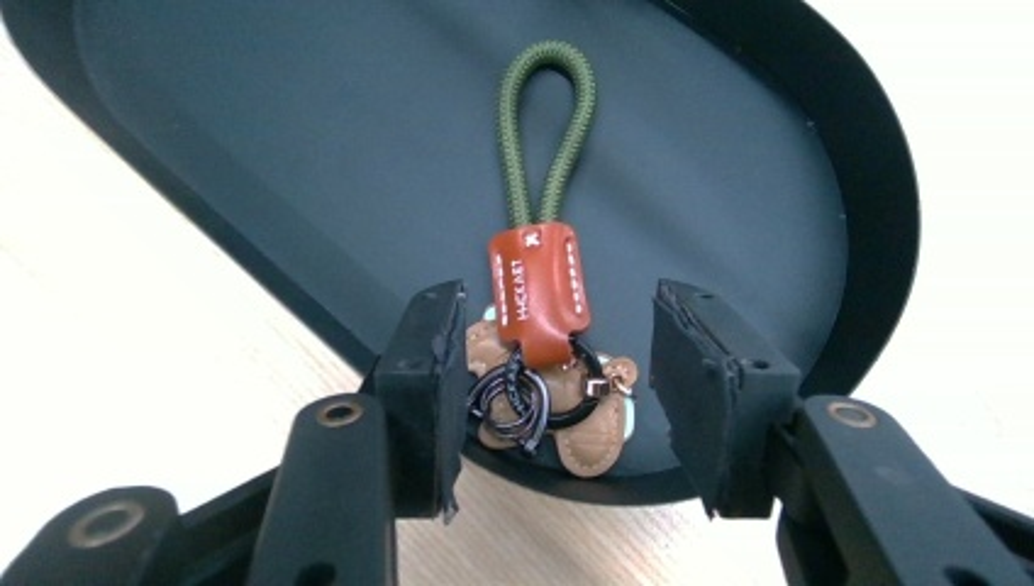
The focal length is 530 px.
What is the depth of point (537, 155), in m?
0.170
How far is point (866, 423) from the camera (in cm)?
6.6
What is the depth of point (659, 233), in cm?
16.4
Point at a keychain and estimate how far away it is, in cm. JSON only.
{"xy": [547, 389], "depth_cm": 14.7}
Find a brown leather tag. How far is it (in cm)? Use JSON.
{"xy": [532, 250], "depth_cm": 15.0}
